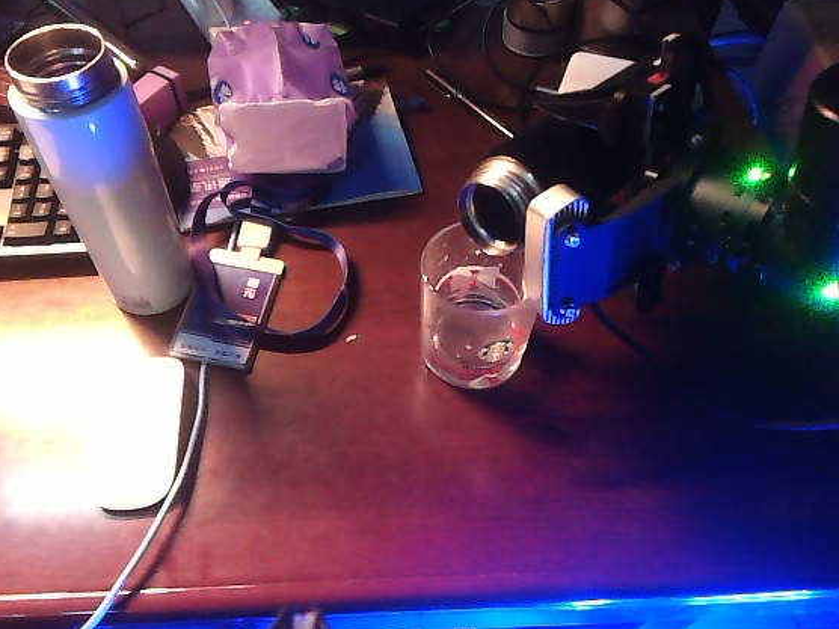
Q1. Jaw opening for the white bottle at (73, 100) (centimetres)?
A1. 6.4 cm

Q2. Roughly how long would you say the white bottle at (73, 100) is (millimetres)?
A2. 206 mm

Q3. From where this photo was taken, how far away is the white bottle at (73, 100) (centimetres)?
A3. 36.9 cm

